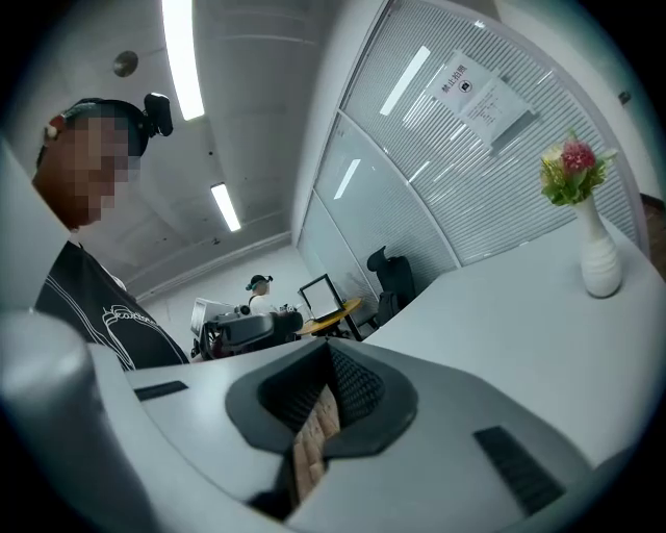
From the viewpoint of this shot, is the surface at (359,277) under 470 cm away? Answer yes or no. Yes.
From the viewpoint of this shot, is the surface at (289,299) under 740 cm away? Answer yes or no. Yes.
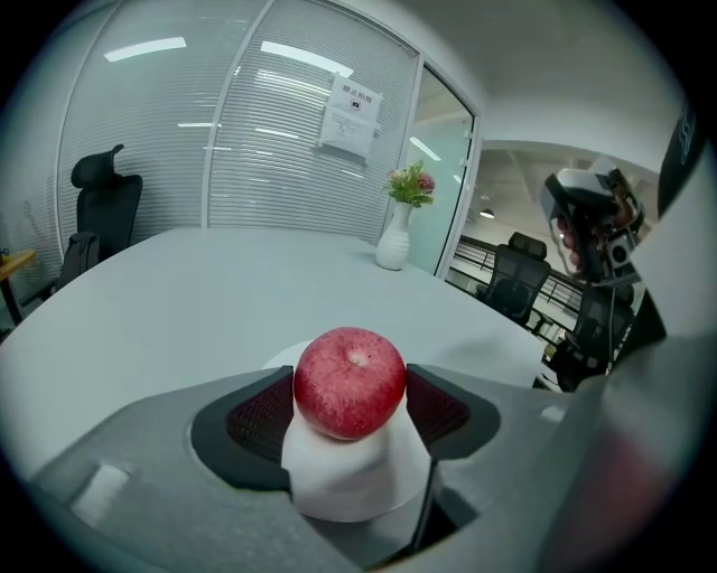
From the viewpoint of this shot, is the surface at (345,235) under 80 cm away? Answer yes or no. No.
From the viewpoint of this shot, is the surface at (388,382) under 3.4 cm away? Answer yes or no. No.
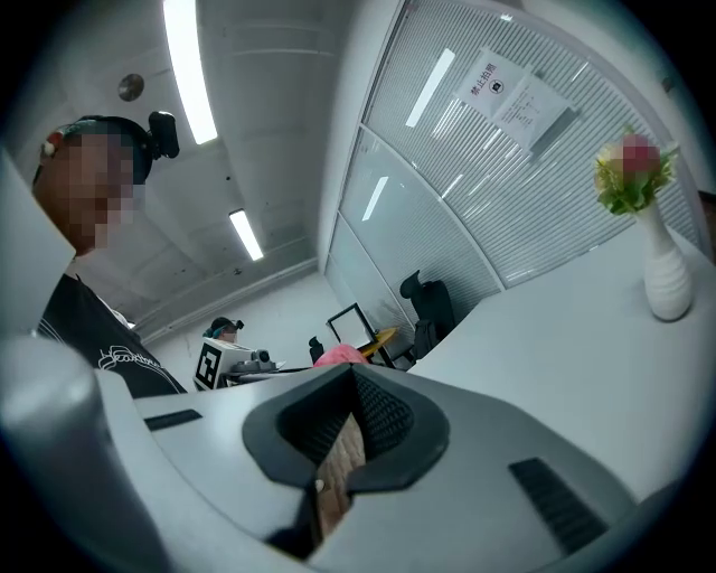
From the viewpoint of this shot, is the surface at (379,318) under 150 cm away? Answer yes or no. No.
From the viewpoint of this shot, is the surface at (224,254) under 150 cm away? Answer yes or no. No.
